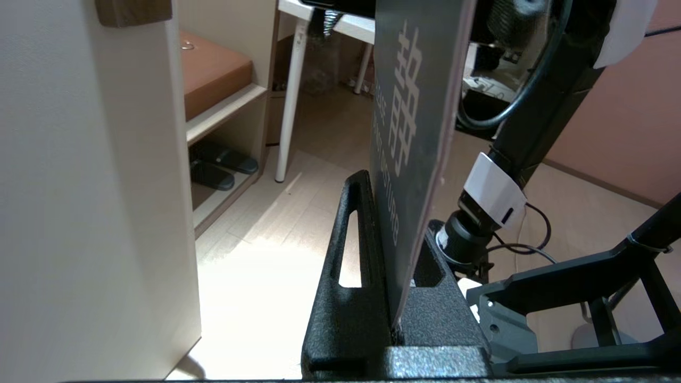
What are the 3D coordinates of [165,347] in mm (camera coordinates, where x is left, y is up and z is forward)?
(400, -340, 790)

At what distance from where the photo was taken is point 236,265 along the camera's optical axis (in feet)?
3.80

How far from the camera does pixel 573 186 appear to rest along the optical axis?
214.9cm

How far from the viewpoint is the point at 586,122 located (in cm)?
205.1

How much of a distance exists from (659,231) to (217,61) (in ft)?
3.62

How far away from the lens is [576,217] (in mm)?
1897

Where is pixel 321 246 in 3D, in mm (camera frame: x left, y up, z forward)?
(70, -180, 1311)

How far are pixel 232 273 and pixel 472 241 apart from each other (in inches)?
31.77

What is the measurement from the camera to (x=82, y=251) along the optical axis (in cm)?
44.8

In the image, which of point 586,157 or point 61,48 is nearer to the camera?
point 61,48

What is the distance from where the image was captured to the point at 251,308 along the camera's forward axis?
1.07 metres

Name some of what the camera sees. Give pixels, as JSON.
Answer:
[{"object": "sign", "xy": [420, 107]}]

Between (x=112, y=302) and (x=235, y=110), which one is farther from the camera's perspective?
(x=235, y=110)

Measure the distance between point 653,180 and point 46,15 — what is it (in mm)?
2815

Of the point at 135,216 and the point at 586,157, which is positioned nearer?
the point at 135,216

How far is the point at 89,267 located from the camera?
18.57 inches

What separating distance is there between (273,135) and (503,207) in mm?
1236

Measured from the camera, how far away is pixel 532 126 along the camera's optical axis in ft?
1.49
